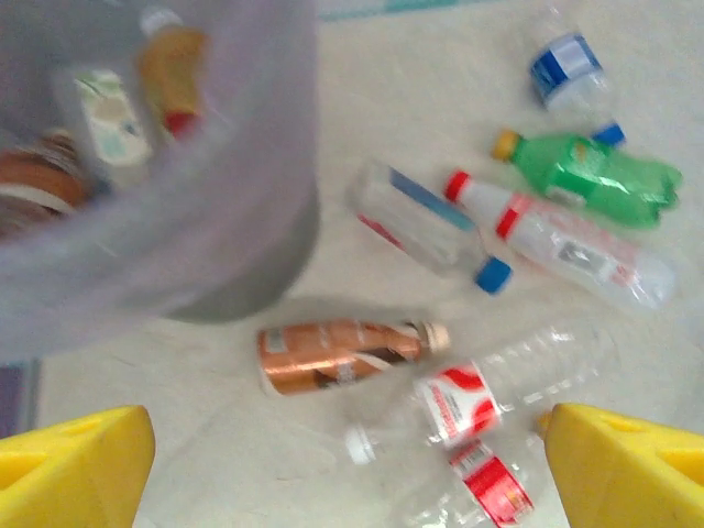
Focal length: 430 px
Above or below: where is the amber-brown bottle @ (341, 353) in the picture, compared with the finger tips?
In the picture, the amber-brown bottle @ (341, 353) is above the finger tips.
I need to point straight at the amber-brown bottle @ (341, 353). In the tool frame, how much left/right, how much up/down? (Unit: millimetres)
Move 4 mm left and 145 mm down.
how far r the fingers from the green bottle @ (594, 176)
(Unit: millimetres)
373 mm.
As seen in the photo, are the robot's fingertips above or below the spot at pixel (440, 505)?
In the photo, the robot's fingertips are above the spot at pixel (440, 505).
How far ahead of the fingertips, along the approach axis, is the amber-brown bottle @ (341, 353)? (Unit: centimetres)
Around 21.5 cm forward.
